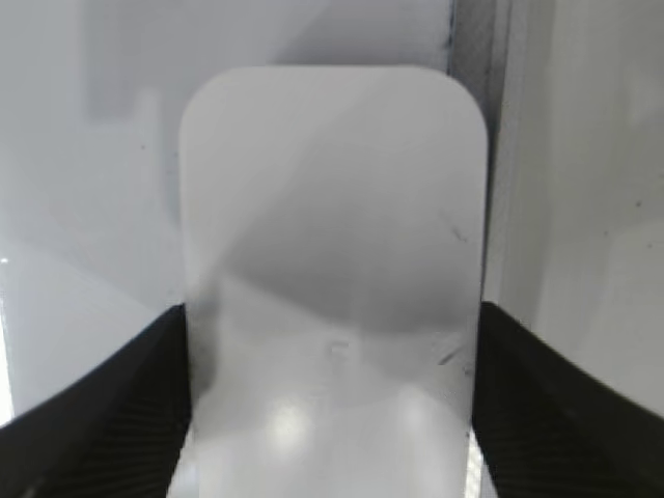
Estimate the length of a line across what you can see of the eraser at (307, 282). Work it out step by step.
Actual size ~ 5.9 cm
Opposite edges: (187, 282), (480, 282)
Size in pixels = 480 - 187 = 293 px
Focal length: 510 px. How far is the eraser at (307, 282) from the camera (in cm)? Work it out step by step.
Distance from the camera = focal length * actual size / size in pixels = 510 * 5.9 / 293 = 10.3 cm
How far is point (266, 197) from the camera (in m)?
0.10
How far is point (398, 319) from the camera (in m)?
0.10
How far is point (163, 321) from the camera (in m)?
0.10
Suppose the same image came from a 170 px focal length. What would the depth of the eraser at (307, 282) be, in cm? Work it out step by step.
Distance from the camera = focal length * actual size / size in pixels = 170 * 5.9 / 293 = 3.4 cm
